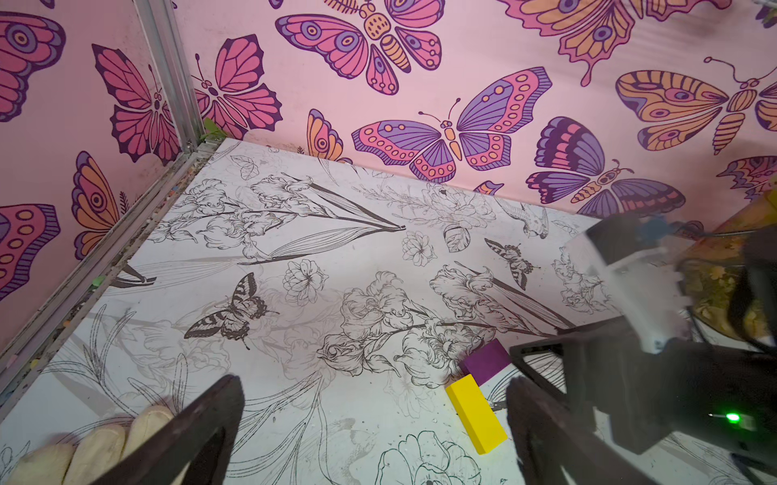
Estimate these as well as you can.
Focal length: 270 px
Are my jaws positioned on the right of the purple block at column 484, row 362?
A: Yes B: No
B
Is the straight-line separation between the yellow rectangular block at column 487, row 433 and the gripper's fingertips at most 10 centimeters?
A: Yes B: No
B
